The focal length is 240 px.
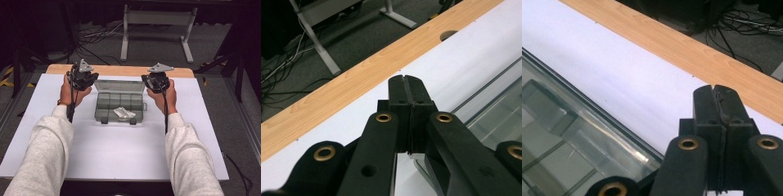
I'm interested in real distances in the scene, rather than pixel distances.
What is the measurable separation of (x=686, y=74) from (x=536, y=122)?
0.18m

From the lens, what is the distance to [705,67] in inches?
14.42

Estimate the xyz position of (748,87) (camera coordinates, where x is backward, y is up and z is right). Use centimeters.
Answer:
(-33.6, 1.5, 14.1)

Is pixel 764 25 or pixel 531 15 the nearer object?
pixel 531 15

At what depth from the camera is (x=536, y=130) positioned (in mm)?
269

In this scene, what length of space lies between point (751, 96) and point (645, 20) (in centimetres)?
25.2

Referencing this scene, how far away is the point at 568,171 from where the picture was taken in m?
0.24

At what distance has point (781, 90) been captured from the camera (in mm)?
329

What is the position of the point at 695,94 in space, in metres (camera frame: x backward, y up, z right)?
(-0.104, 0.002, 0.019)

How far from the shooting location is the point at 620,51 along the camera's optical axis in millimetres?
363

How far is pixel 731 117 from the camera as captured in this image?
0.264 ft

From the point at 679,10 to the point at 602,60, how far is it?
1273mm

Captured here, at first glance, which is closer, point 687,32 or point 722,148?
point 722,148

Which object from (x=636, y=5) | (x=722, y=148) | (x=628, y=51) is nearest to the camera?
(x=722, y=148)

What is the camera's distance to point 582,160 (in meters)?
0.24

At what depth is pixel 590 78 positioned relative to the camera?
0.32 m

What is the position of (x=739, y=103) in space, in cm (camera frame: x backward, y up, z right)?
(-9.0, -0.2, 3.4)

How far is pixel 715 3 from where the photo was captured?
1405 mm

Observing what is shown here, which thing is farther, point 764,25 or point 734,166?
point 764,25

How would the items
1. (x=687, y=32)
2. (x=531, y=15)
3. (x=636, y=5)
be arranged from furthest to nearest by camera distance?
(x=687, y=32) > (x=636, y=5) > (x=531, y=15)

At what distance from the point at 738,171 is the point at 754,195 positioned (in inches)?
0.47

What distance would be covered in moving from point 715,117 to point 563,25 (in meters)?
0.39

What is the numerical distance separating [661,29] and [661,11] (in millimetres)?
1211
